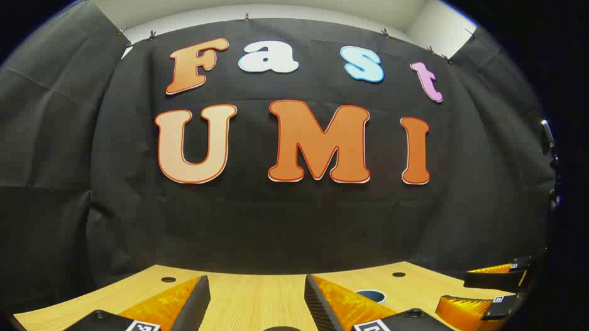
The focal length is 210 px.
Query: What's the depth to point (303, 113)?
(A) 116 millimetres
(B) 736 millimetres
(C) 215 millimetres
(D) 397 millimetres
Result: (B)
Query: which of point (221, 252) and point (161, 302) does the camera see from farther away
(A) point (221, 252)
(B) point (161, 302)
Result: (A)
Query: In this picture, how far from the camera is point (373, 98)?
(A) 469 millimetres
(B) 801 millimetres
Result: (B)
Query: Calculate the distance from point (110, 101) to point (161, 302).
(A) 3460 millimetres
(B) 2260 millimetres
(C) 1476 millimetres
(D) 964 millimetres
Result: (D)
Query: I need the actual distance from point (373, 98) to point (303, 113), not the on-screen one.
(A) 344 millimetres
(B) 147 millimetres
(C) 96 millimetres
(D) 225 millimetres
Result: (A)
Query: Is point (233, 310) farther from the camera than point (176, 154)?
(A) Yes
(B) No
Result: (B)
